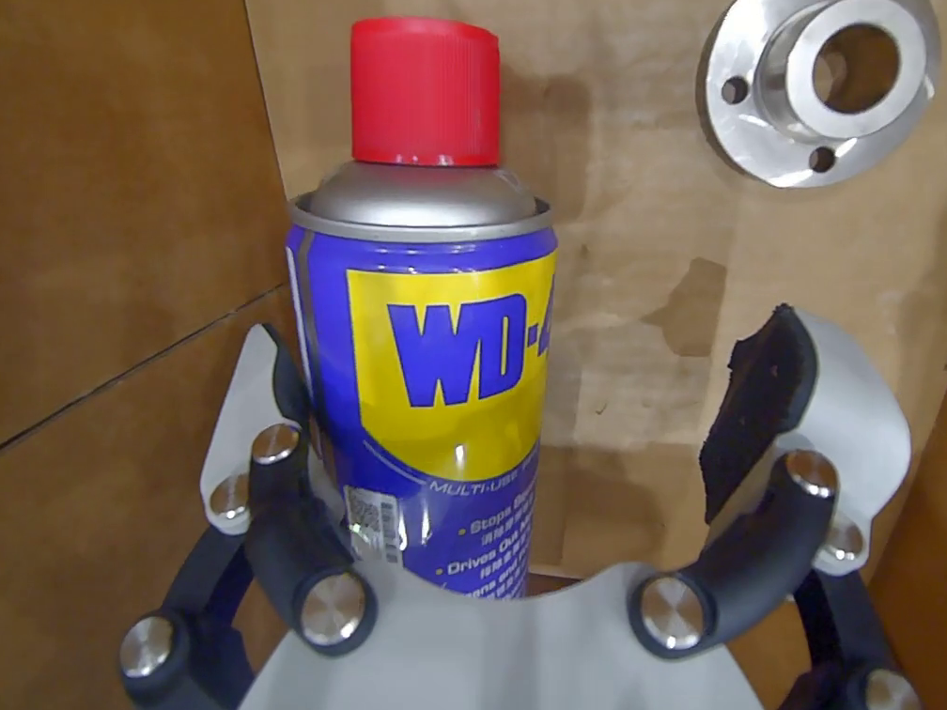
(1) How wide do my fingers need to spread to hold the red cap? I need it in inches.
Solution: 1.1 inches
